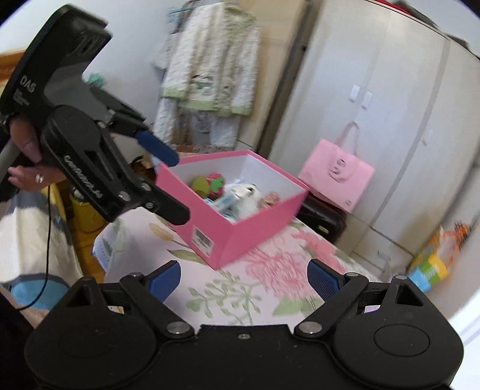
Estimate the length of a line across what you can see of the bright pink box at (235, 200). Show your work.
Real size: about 23.1 cm
Edges: (206, 154), (262, 242)
Size in pixels = sqrt((262 - 206)^2 + (242 - 154)^2) = 104 px
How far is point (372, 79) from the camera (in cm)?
82.6
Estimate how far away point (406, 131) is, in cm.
82.9
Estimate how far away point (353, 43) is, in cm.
79.1
